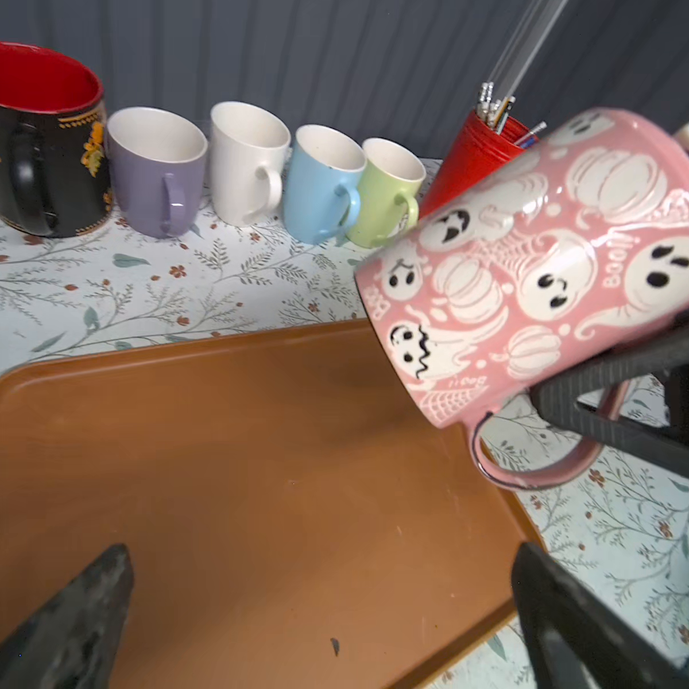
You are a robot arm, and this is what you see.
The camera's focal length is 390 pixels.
Query: After a horizontal flip of this photo, the pink mug would be on which side of the gripper: right or left? Format: JSON
Result: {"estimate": "left"}
Query: Would the handle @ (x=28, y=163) be on the left or right hand side of a person looking over the camera's shoulder? Format: JSON
Result: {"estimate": "left"}
Query: To hold on to the pink mug for as long as possible while panning, which way should the camera go, left or right? Format: JSON
Result: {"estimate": "right"}
Query: Adding atmospheric haze in post, where far objects fade toward gray, which of the handle or the pink mug would keep more of its original color? Format: JSON
Result: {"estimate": "the pink mug"}
